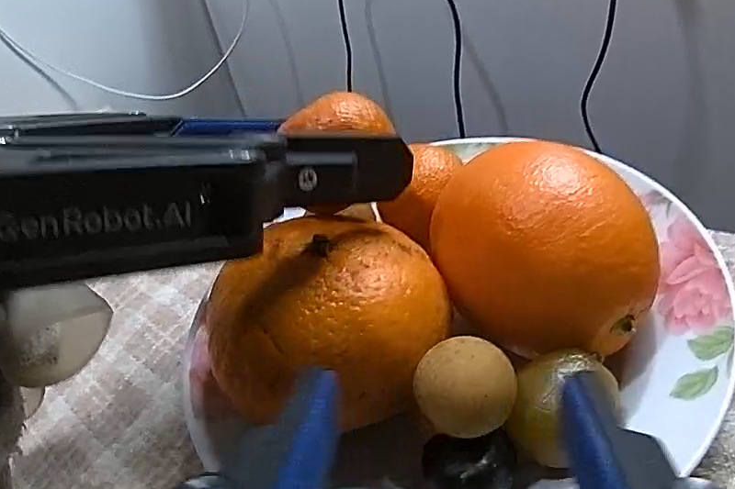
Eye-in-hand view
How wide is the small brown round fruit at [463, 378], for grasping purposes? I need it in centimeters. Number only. 2.4
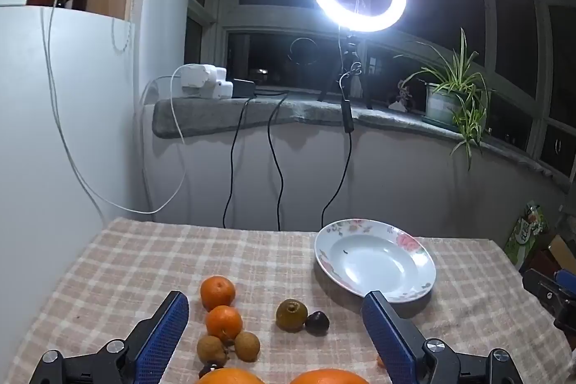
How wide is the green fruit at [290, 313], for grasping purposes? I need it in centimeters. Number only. 3.2
